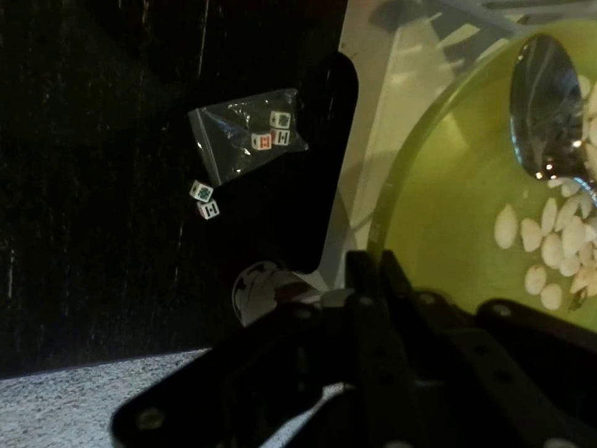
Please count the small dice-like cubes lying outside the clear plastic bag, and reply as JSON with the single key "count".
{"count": 2}

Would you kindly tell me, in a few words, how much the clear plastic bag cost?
Sorry, I can't tell its price.

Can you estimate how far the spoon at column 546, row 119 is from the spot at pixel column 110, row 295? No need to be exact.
41 centimetres

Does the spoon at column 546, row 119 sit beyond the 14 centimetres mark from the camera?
yes

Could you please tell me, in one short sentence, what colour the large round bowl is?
The bowl is yellowish green.

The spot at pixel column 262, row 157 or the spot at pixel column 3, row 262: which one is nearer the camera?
the spot at pixel column 3, row 262

